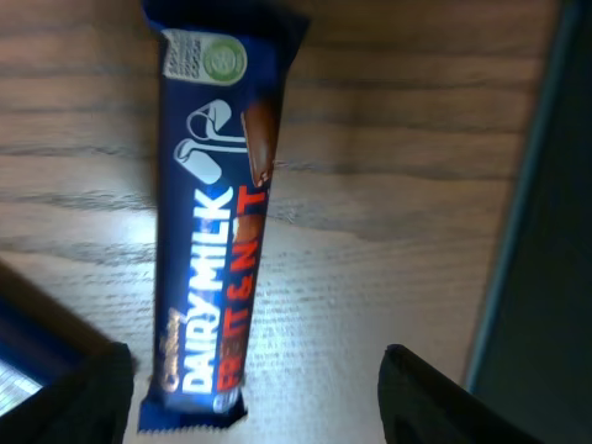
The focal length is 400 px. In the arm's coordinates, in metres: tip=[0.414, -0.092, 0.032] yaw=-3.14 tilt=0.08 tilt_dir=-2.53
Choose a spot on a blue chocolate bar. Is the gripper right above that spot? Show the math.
Blue chocolate bar: at (231, 41)
Going straight down, the gripper lands at: (242, 298)
Error right in the image ≈ -0.003 m
Error up in the image ≈ 0.070 m
Image right, in the arm's axes = (cos(yaw), sin(yaw)) = (cos(-3.14), sin(-3.14)) = (-1.000, -0.002)
Image up, in the arm's axes = (-sin(yaw), cos(yaw)) = (0.002, -1.000)
Move = error right × image right + error up × image up = -0.003 × (-1.000, -0.002) + 0.070 × (0.002, -1.000) = (0.003, -0.070) m
New position = tip + move = (0.414, -0.092) + (0.003, -0.070) = (0.417, -0.162) m
Distance to move = √(0.003² + (-0.070)²) = 0.070 m
Lined up (within 0.02 m)? 0.070 ≥ 0.02, so no
